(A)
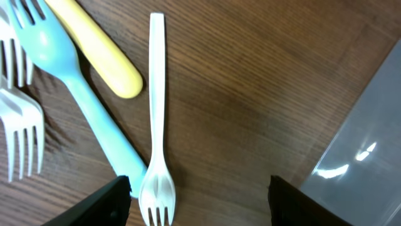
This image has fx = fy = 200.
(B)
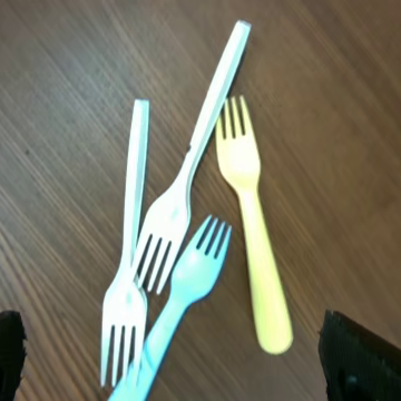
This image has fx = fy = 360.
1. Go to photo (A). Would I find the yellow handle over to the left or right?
Left
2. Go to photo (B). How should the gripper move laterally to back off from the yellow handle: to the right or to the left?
Left
